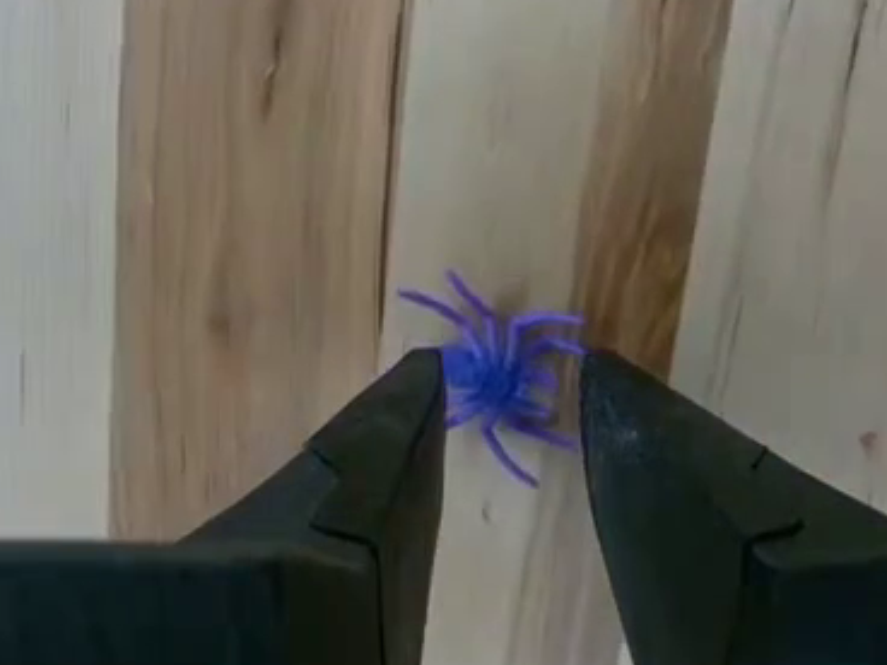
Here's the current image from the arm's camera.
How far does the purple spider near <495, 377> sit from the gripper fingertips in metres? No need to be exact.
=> 0.01
